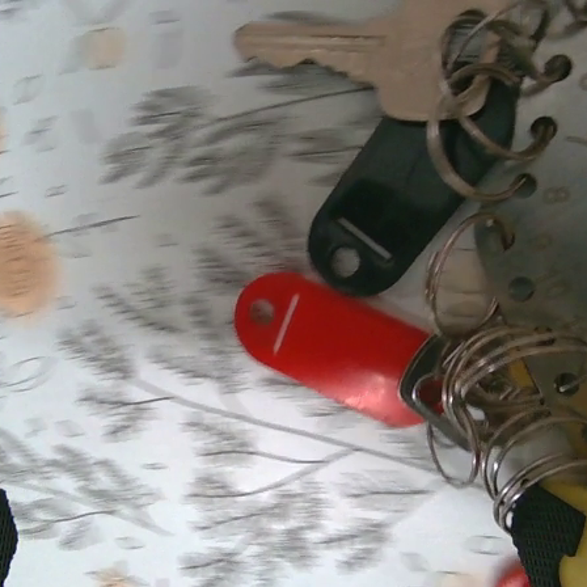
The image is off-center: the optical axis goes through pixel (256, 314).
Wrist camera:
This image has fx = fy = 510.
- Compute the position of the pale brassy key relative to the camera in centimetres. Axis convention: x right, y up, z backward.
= (2.0, 5.2, -10.0)
